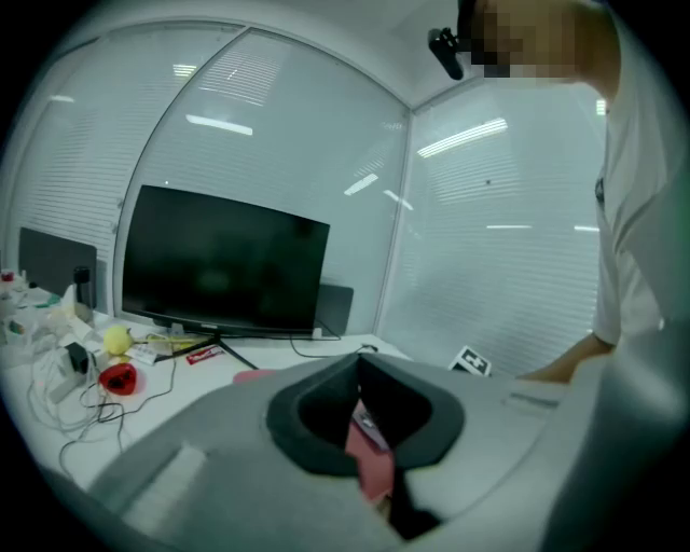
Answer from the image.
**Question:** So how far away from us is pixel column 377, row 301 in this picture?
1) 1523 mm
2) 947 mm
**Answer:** 2) 947 mm

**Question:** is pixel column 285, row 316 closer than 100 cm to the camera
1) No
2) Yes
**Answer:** 2) Yes

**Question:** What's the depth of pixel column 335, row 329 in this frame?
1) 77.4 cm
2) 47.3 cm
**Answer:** 1) 77.4 cm

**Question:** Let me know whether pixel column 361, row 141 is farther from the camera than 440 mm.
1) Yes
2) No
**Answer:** 1) Yes

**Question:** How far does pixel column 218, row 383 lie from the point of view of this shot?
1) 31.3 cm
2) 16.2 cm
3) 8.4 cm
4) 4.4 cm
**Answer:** 1) 31.3 cm

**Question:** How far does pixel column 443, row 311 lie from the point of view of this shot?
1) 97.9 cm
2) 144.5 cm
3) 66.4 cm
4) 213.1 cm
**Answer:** 3) 66.4 cm

